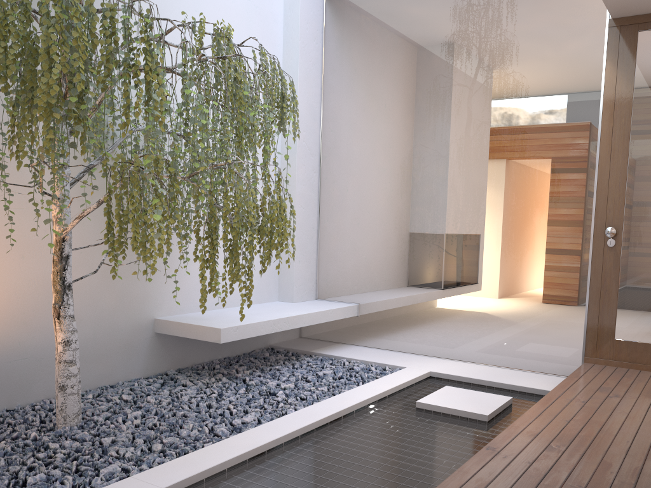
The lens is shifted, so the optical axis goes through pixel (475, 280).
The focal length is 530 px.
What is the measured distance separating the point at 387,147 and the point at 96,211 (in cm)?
216

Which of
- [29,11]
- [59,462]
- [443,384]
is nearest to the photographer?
[29,11]

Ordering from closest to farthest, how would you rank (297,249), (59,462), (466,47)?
(59,462)
(466,47)
(297,249)

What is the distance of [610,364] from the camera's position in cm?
389

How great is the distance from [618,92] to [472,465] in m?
2.79

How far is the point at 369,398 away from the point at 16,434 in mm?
1794

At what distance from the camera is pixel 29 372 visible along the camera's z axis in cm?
317

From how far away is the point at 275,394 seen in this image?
3.57 meters

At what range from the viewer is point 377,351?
4.73 meters

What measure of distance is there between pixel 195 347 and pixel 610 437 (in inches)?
129

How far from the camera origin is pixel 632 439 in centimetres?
251

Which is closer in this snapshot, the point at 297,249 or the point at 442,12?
the point at 442,12

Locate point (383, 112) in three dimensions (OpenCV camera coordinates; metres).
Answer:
(-0.83, -1.45, 4.62)

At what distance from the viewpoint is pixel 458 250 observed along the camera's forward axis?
4.39 m

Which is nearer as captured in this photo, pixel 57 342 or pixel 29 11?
pixel 29 11

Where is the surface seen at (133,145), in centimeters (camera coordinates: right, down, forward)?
(-218, -85, 339)

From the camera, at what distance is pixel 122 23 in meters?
2.08

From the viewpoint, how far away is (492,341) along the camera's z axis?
4.31 m

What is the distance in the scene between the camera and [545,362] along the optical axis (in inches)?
162

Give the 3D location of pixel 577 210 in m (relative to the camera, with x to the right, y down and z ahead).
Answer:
(0.74, -0.52, 3.94)

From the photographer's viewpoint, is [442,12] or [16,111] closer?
[16,111]

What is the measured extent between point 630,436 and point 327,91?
4009 millimetres

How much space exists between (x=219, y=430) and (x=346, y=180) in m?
2.62
